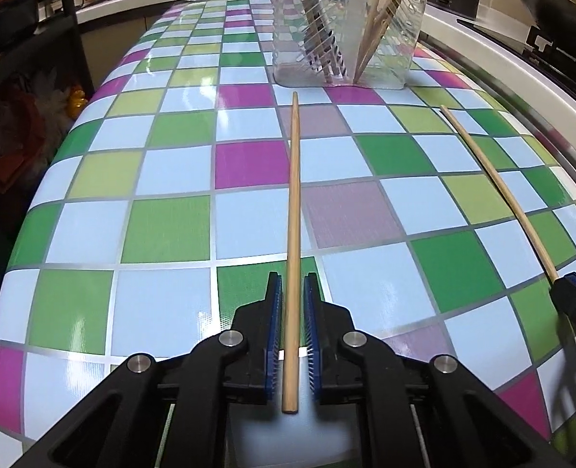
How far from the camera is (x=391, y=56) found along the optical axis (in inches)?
9.54

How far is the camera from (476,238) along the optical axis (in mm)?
153

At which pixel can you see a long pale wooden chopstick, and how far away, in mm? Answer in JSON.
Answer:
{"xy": [293, 241], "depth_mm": 148}

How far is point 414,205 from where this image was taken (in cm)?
16.7

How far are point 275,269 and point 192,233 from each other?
4.7 centimetres

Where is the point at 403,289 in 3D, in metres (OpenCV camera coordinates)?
(0.055, 0.028, 0.134)

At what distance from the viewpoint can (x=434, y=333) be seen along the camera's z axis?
0.12 metres

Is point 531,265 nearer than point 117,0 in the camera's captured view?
Yes

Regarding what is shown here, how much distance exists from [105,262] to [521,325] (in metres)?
0.22

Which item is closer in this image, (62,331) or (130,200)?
(62,331)

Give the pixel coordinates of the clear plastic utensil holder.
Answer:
[340,9]

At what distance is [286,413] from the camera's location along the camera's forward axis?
0.326ft

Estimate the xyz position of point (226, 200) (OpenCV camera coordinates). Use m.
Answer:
(-0.035, -0.019, 0.163)

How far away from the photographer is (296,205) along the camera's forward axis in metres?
0.16

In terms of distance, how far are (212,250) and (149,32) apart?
458 mm

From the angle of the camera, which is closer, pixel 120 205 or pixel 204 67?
pixel 120 205

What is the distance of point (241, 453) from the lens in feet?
0.29

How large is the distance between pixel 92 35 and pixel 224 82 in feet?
2.42

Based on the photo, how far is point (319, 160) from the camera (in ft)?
0.62
